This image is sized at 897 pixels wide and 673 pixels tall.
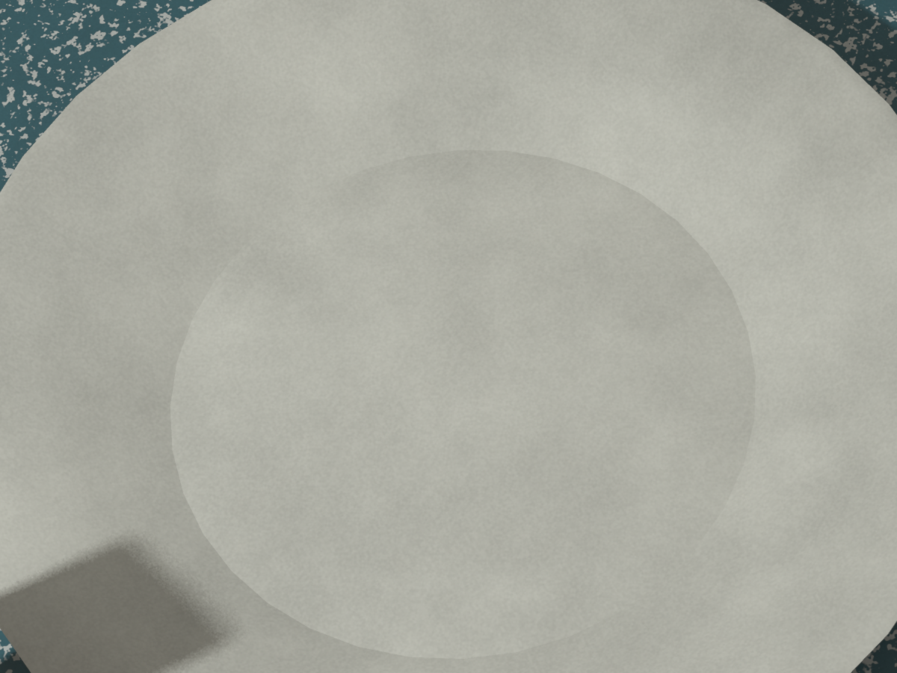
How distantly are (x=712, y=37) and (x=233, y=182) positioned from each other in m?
0.114

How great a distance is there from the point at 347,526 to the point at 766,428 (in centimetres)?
9.1

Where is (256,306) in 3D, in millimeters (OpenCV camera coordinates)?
(-43, -7, 636)

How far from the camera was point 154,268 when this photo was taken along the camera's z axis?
638mm

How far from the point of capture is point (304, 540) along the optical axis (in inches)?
23.77

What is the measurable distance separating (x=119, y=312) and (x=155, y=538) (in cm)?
5.7

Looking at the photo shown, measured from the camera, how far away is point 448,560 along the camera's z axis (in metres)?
0.598

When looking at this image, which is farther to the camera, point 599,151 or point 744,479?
point 599,151

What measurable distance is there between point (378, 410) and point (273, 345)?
3.0cm

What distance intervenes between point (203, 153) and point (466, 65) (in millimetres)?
64

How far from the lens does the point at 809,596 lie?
1.880ft

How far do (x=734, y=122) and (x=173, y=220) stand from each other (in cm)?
12.8

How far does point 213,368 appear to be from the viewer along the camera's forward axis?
0.628 m

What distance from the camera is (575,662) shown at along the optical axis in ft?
1.903

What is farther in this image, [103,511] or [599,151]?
[599,151]

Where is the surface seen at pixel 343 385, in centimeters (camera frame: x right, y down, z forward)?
(-2.3, 1.1, 62.3)

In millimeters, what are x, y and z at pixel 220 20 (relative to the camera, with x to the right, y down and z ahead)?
(-53, -73, 656)

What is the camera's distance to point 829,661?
55.8 centimetres

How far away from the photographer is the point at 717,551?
1.939 feet

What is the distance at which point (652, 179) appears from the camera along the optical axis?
0.642m

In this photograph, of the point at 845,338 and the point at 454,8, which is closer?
the point at 845,338
